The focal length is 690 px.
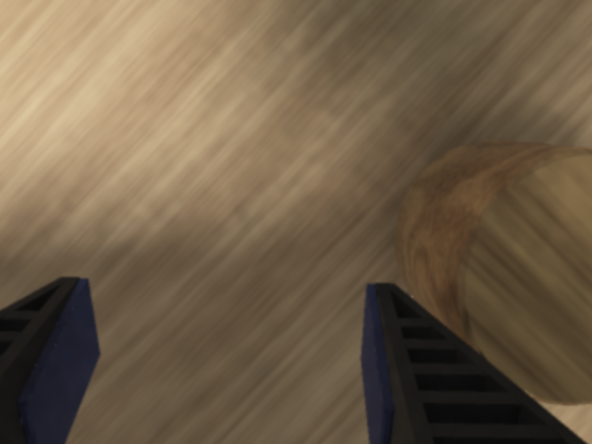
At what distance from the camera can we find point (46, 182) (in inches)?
4.65

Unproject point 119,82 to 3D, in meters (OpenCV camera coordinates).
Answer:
(-0.030, -0.024, 0.117)

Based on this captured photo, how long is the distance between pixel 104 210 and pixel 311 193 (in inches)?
1.43

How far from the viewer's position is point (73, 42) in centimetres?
11.5

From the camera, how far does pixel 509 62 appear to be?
12.4 centimetres

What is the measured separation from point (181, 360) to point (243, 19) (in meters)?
0.061

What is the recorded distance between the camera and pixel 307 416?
130mm

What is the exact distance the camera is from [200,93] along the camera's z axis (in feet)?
0.389

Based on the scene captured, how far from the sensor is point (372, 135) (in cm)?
12.3

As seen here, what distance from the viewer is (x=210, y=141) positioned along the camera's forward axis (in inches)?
4.73

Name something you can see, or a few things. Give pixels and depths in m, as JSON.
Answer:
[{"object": "cylinder", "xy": [555, 264], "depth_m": 0.093}]

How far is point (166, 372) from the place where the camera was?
126 millimetres

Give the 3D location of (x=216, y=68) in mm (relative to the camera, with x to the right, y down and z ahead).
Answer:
(-14, -26, 118)
